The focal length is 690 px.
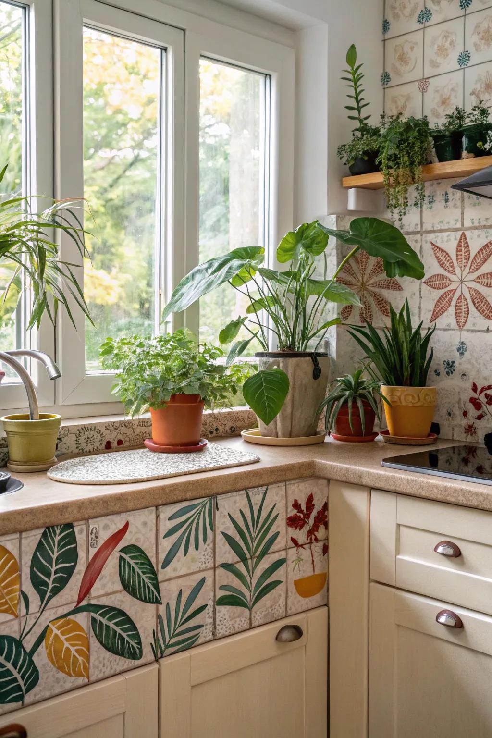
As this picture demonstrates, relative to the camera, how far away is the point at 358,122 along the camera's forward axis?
7.14 ft

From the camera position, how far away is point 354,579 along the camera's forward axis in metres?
1.55

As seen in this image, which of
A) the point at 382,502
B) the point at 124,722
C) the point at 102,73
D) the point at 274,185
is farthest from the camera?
the point at 274,185

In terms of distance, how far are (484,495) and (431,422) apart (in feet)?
2.01

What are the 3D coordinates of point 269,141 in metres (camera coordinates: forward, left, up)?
(2.16, -0.07, 0.71)

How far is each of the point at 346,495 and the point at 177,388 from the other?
459 mm

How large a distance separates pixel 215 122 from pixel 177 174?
0.80 feet

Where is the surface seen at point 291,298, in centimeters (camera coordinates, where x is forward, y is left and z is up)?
(220, -14, 22)

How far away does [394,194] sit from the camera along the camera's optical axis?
1964 millimetres

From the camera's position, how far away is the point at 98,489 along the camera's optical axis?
128cm

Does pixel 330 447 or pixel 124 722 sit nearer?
pixel 124 722

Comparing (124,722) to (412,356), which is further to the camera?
(412,356)

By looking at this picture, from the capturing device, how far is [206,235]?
6.63 feet

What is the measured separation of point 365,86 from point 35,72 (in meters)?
1.05

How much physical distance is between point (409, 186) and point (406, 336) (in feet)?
1.53

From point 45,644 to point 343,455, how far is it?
2.65ft

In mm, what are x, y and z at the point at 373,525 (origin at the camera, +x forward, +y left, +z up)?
(1507, -278, -342)

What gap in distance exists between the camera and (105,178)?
1.78m

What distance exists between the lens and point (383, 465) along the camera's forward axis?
1524 millimetres

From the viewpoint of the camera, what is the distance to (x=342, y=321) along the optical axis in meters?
2.10

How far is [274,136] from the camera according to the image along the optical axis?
2150mm

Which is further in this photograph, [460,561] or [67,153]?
[67,153]

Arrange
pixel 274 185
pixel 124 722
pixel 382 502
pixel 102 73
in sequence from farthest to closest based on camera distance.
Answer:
pixel 274 185, pixel 102 73, pixel 382 502, pixel 124 722
